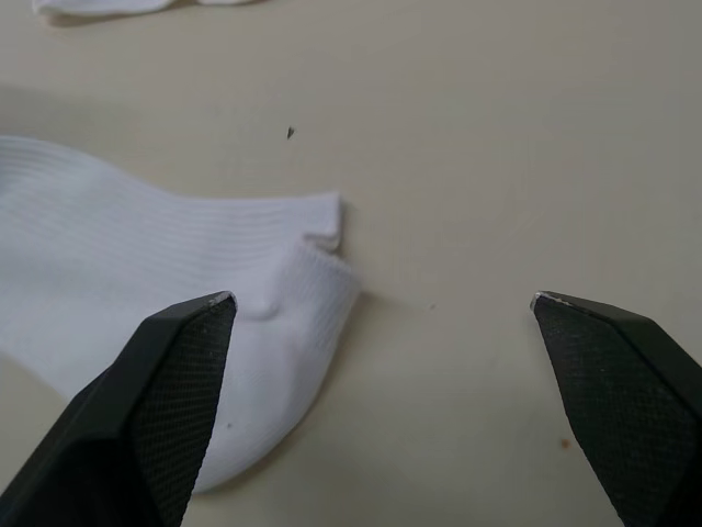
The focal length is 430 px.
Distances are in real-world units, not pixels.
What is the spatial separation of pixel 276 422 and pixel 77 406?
5.5 centimetres

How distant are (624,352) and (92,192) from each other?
19.0 centimetres

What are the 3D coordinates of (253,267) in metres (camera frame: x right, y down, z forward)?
(-0.031, 0.001, 0.135)

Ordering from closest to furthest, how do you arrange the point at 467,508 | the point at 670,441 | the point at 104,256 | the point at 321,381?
the point at 670,441, the point at 467,508, the point at 321,381, the point at 104,256

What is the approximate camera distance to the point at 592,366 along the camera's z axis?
0.078 m

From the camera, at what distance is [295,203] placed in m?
0.151

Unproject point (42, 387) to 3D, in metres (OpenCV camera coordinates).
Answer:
(-0.093, 0.037, 0.127)

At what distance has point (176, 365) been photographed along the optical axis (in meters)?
0.068

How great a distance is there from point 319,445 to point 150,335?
0.174 ft

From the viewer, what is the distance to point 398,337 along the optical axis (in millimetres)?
116

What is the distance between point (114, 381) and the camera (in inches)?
2.39

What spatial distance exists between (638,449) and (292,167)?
136 mm

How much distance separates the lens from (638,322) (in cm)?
7.4

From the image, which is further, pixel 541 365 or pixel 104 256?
pixel 104 256

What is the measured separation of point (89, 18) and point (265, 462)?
1.070 ft

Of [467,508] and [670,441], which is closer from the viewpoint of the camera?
[670,441]

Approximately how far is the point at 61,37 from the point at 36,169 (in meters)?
0.151

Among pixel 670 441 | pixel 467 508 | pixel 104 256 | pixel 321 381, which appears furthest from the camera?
pixel 104 256

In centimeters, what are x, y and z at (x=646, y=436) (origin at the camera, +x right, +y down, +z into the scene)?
(4.5, 2.6, 6.4)

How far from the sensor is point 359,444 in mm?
102

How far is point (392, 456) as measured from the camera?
0.098 m

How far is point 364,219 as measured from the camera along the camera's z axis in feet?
0.466

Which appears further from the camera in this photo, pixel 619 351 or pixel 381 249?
pixel 381 249
